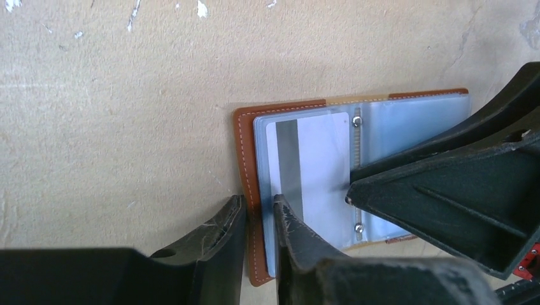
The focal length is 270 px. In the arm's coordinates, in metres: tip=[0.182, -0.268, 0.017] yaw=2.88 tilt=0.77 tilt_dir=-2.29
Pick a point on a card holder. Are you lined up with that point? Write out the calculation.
Card holder: pixel (376, 136)
Where the gripper would land, going straight down: (259, 200)
Offset right in the image ≈ 0.074 m
Offset up in the image ≈ 0.033 m
Image right, in the arm's axes = (cos(yaw), sin(yaw)) = (cos(2.88), sin(2.88)) = (-0.966, 0.259)
Image up, in the arm's axes = (-sin(yaw), cos(yaw)) = (-0.259, -0.966)
Move = offset right × image right + offset up × image up = 0.074 × (-0.966, 0.259) + 0.033 × (-0.259, -0.966) = (-0.080, -0.013) m
Goal = tip + move = (0.182, -0.268) + (-0.080, -0.013) = (0.102, -0.281) m
Length of the move = √((-0.080)² + (-0.013)²) = 0.081 m
Lined up (within 0.02 m)? 0.081 ≥ 0.02, so no
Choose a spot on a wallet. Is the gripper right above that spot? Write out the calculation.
Wallet: pixel (328, 135)
Where the gripper would land, going straight down: (259, 200)
Offset right in the image ≈ 0.043 m
Offset up in the image ≈ 0.034 m
Image right, in the arm's axes = (cos(yaw), sin(yaw)) = (cos(2.88), sin(2.88)) = (-0.966, 0.259)
Image up, in the arm's axes = (-sin(yaw), cos(yaw)) = (-0.259, -0.966)
Move = offset right × image right + offset up × image up = 0.043 × (-0.966, 0.259) + 0.034 × (-0.259, -0.966) = (-0.050, -0.022) m
Goal = tip + move = (0.182, -0.268) + (-0.050, -0.022) = (0.132, -0.290) m
Length of the move = √((-0.050)² + (-0.022)²) = 0.055 m
Lined up (within 0.02 m)? 0.055 ≥ 0.02, so no
